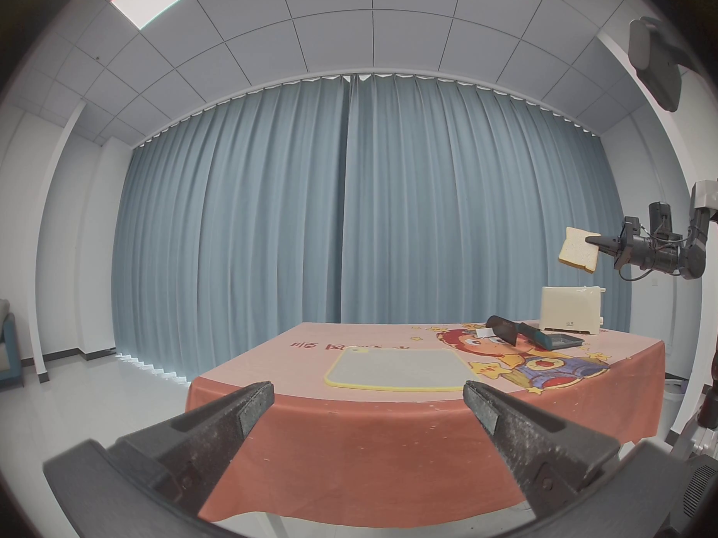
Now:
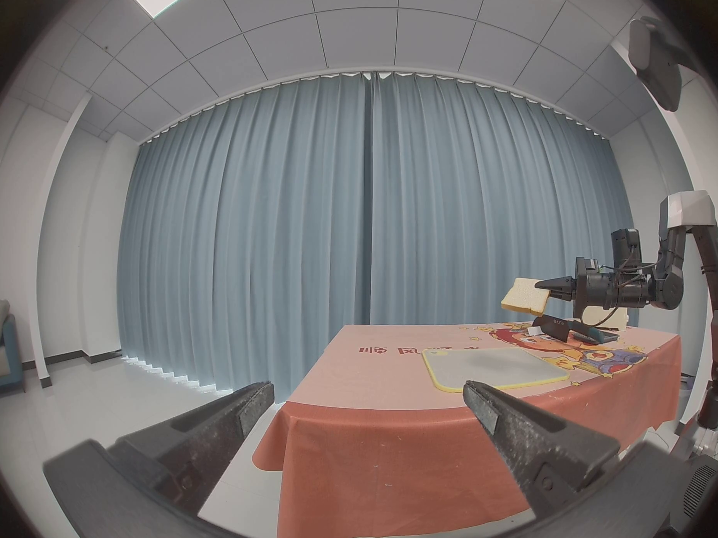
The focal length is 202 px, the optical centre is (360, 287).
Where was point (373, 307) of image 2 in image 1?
[343, 306]
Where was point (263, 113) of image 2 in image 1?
[247, 117]
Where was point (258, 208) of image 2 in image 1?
[238, 211]
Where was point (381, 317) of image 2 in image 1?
[352, 316]
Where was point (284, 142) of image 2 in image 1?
[264, 146]
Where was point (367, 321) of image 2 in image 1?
[337, 320]
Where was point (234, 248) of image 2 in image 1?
[216, 249]
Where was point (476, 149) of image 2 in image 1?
[454, 148]
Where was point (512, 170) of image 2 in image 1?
[491, 167]
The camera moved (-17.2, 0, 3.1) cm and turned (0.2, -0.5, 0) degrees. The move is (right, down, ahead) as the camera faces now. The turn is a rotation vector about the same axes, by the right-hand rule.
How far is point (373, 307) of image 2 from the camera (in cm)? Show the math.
Same point in image 1: (343, 306)
Lens distortion: small
Corrected for the turn = (343, 306) rotated by (-0.2, 0.5, 0) degrees = (345, 307)
Parallax in x = 345 − 373 = -28 px
Pixels from centre = 345 − 360 = -15 px
Depth = (focal length × move right − pixels from centre × move ahead) ÷ parallax = (202 × (-17.2) − (-15) × 3.1) ÷ (-28) = (-3474.4 − (-46.5)) ÷ (-28) = -3427.9 ÷ (-28) = 122.4 cm
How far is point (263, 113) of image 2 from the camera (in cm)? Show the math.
Same point in image 1: (247, 117)
Lens distortion: too large to triangulate
Estimated depth ≈ 135.2 cm
